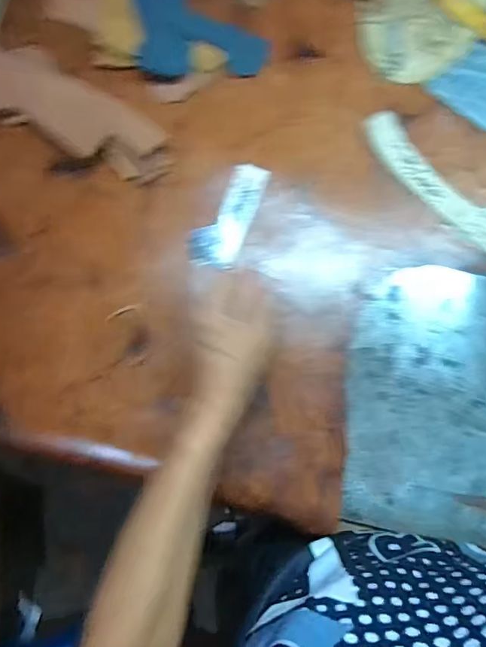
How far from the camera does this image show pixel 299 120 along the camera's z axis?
0.535m

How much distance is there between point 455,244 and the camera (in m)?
0.501

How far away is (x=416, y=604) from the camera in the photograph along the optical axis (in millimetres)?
346

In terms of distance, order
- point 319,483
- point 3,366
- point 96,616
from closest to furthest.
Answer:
point 96,616
point 319,483
point 3,366

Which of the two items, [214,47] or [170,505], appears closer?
[170,505]

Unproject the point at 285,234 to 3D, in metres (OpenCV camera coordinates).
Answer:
(0.049, -0.101, 0.523)

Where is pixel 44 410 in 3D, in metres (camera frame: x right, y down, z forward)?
(-0.216, 0.095, 0.528)

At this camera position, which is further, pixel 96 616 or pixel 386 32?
pixel 386 32

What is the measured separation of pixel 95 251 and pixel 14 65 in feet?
0.756

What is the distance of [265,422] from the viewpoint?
0.510 m

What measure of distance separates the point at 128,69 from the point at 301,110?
0.677ft

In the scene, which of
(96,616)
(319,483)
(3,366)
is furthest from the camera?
(3,366)

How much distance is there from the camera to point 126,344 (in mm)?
546

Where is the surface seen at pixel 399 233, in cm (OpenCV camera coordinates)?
(17.5, -10.1, 51.0)

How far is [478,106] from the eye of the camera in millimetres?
509

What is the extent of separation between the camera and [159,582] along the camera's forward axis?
0.375m

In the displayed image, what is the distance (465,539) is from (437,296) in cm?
25.0

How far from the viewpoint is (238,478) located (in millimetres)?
500

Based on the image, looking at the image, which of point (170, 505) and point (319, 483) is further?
point (319, 483)

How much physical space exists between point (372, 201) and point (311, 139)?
0.102 m

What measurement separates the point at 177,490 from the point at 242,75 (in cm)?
45.7

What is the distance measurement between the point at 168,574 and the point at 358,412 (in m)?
0.244

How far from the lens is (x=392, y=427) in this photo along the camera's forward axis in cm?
49.5
